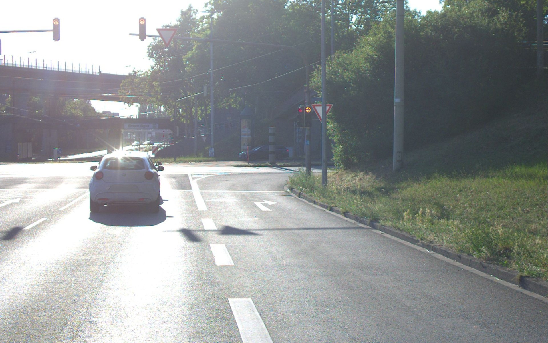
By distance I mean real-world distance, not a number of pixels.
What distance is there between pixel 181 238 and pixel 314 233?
275cm

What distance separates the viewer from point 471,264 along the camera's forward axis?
13932 millimetres

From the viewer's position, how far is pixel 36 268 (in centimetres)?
1274

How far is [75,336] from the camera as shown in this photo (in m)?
8.11

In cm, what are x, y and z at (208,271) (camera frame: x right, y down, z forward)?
(-82, 133, 1265)

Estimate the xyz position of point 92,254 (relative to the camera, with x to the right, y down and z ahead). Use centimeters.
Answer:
(-265, 127, 1446)

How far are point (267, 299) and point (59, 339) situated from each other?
2831 mm

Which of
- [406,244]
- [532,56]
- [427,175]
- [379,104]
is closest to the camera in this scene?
[406,244]

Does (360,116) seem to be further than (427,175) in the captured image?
Yes

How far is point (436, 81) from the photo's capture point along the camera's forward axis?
37.9m

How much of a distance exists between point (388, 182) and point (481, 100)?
7066mm

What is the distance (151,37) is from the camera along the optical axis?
122ft

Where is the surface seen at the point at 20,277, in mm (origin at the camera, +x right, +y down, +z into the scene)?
(-3033, 1312, 11779)

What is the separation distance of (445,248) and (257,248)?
9.69 feet

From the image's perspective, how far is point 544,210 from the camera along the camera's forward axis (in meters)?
19.0

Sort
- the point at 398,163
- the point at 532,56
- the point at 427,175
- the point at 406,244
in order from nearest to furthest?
the point at 406,244 < the point at 427,175 < the point at 398,163 < the point at 532,56

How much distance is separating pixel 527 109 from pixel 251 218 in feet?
59.0

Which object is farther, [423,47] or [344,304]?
[423,47]

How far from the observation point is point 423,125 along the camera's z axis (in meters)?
37.9

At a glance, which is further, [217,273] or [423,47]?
[423,47]

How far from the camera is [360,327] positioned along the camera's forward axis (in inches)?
349

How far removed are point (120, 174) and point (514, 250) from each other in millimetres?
11788

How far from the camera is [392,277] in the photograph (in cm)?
1229
